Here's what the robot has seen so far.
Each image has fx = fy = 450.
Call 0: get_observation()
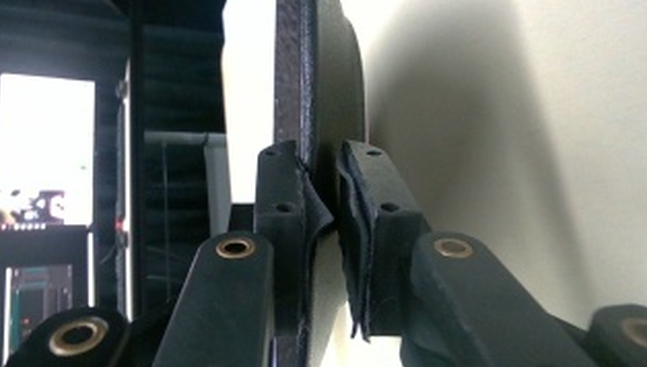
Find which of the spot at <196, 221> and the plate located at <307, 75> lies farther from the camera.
The spot at <196, 221>
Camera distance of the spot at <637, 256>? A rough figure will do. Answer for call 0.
145 mm
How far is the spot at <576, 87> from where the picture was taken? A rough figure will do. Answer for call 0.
165 mm
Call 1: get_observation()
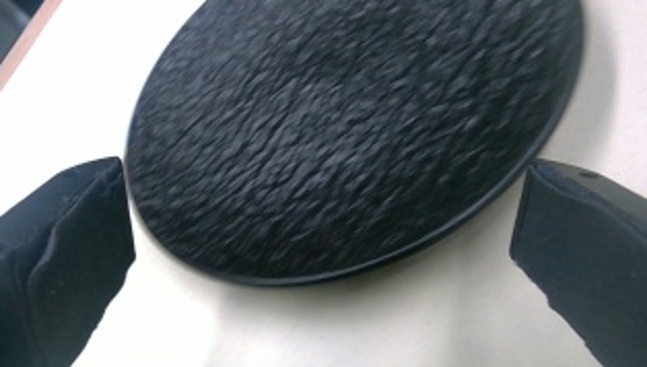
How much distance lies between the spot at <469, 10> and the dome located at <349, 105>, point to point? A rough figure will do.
63 mm
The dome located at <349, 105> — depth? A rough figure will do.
191 mm
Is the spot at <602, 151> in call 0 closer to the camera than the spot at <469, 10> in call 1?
Yes
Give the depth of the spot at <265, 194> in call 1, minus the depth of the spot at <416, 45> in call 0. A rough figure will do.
-68 mm
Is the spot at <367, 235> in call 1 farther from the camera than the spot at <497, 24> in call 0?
No
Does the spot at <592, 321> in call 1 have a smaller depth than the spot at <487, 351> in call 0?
No
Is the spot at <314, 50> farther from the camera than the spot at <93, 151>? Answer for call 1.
No
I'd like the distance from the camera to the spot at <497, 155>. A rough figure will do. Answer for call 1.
150 mm
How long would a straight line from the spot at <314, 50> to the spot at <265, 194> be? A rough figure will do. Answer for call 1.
81 mm
